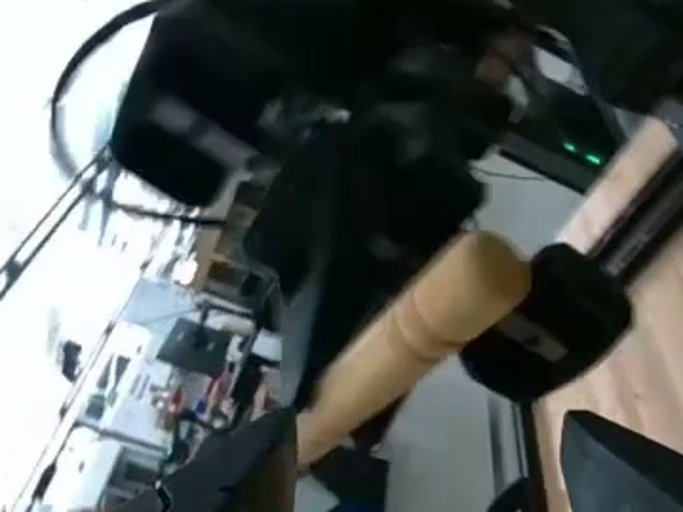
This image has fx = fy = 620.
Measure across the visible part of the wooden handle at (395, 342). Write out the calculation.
Real size ≈ 1.8 cm
Endpoints: (375, 318), (423, 375)
Size in pixels = √((423 - 375)² + (375 - 318)²) = 75 px
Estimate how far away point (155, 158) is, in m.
0.21
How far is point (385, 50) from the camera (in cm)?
27.0
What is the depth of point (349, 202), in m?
0.19
